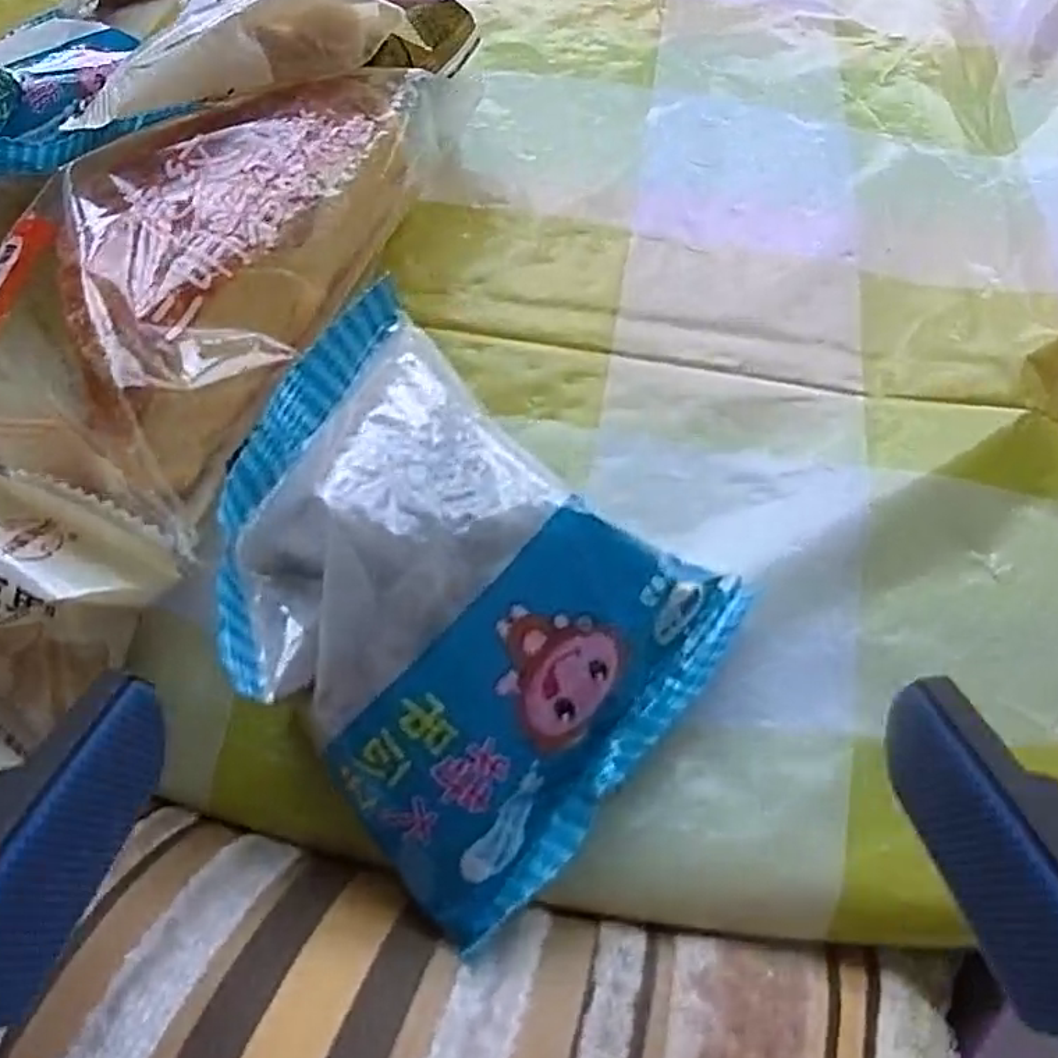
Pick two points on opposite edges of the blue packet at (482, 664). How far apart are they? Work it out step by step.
Physical span ~ 7.8 cm
Edges: (238, 458), (622, 783)
Span in the image = sqrt((622 - 238)**2 + (783 - 458)**2) = 503 px
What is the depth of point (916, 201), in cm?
20.4
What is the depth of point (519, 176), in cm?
20.8
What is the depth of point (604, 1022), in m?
0.106
